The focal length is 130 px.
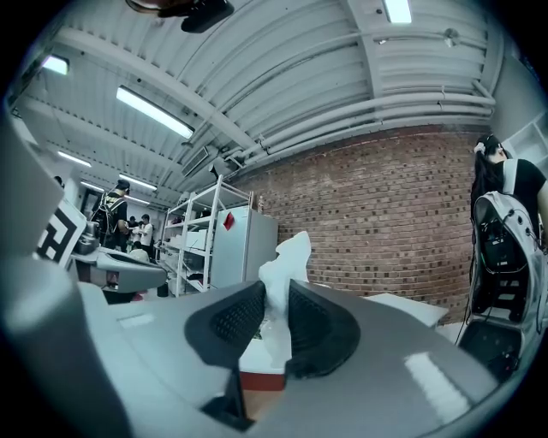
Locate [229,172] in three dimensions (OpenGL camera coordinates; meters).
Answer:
(-0.895, 0.874, -2.371)

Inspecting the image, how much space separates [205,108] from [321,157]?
1.606 meters

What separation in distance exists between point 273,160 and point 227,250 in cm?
151.0

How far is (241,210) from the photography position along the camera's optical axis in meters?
1.193

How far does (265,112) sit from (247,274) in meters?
1.956

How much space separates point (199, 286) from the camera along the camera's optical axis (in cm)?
129.5

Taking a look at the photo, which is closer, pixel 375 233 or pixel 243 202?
pixel 375 233

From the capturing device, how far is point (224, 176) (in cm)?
246.0

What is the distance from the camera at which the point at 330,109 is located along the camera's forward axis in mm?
1313

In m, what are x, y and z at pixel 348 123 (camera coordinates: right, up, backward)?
(0.796, 1.022, -1.121)

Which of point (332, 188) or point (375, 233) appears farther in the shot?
point (332, 188)

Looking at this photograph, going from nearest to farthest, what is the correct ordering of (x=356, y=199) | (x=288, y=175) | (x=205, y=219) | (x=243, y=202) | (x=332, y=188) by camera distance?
(x=356, y=199) < (x=332, y=188) < (x=205, y=219) < (x=288, y=175) < (x=243, y=202)

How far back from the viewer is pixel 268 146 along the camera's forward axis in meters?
1.698

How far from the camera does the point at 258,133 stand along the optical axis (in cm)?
183.9

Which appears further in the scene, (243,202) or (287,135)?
(243,202)

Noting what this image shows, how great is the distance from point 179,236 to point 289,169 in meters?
2.430

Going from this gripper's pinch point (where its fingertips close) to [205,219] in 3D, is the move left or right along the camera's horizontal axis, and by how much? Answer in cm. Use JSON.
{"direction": "left", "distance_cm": 87.2}

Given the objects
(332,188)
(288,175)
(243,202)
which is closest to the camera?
(332,188)

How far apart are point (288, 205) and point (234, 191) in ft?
2.612

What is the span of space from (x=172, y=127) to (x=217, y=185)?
3.327 feet

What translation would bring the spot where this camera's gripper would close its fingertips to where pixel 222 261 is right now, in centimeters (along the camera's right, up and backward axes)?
(-52.0, -38.2, -107.7)

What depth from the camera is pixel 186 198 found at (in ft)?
8.522

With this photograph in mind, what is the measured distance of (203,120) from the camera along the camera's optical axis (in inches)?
59.66

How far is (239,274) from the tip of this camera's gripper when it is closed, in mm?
1066

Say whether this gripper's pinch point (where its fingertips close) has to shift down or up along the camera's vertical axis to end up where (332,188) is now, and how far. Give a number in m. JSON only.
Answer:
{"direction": "up", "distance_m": 0.366}

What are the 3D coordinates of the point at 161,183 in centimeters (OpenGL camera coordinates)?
(-380.2, 112.1, -340.8)

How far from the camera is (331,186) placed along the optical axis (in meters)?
1.347
